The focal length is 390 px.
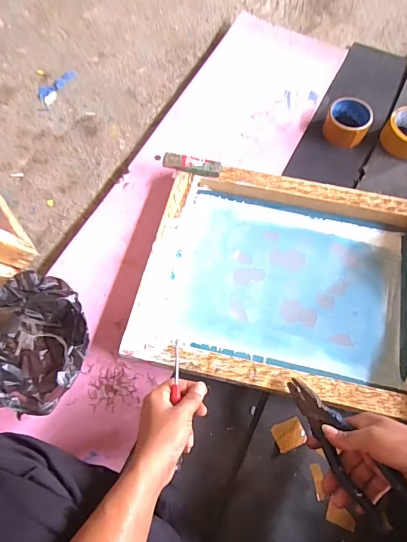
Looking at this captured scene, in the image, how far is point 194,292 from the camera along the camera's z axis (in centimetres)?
64.8

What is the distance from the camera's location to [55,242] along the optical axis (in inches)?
27.77

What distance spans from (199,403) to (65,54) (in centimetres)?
81.2

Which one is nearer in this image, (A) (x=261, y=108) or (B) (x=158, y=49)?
(A) (x=261, y=108)

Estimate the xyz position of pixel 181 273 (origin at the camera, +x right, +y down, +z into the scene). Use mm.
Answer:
(-38, 5, 659)

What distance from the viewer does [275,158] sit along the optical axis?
755 millimetres

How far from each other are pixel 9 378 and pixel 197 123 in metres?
0.57

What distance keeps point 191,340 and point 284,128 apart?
470 millimetres

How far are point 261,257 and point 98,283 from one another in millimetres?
283

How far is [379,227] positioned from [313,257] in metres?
0.14

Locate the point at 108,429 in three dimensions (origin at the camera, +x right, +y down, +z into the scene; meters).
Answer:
(-0.140, 0.233, 0.573)

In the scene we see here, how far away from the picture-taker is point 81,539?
1.205ft

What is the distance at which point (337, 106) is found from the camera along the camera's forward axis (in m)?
0.77

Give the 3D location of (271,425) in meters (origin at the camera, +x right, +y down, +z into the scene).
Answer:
(0.100, 0.229, 0.575)

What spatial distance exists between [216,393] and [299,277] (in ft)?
0.78

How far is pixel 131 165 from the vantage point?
747 millimetres

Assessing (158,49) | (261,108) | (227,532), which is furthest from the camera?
(158,49)

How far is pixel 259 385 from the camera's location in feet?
1.84

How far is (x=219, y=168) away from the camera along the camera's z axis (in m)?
0.69

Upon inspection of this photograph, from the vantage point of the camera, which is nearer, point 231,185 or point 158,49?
point 231,185

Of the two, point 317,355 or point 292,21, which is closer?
point 317,355

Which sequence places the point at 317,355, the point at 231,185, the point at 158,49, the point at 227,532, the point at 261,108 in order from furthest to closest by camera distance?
the point at 158,49
the point at 261,108
the point at 231,185
the point at 317,355
the point at 227,532

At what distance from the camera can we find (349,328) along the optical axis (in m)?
0.63
